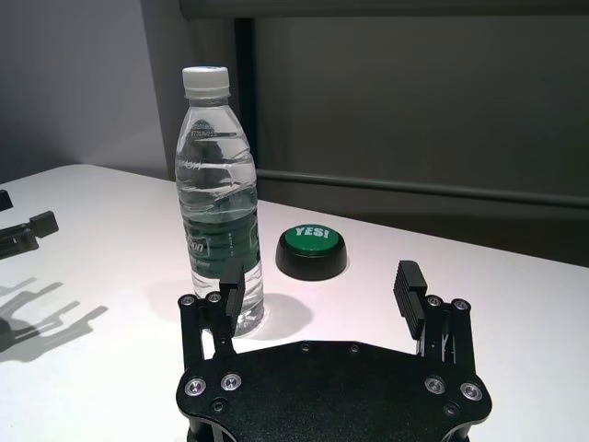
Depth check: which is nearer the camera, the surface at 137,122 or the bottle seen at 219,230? the bottle seen at 219,230
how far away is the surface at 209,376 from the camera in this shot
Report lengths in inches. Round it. 4 in
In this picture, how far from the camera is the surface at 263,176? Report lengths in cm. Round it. 87 cm
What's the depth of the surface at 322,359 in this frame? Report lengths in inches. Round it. 4 in
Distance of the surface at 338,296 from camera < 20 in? yes
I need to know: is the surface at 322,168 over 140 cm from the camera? no
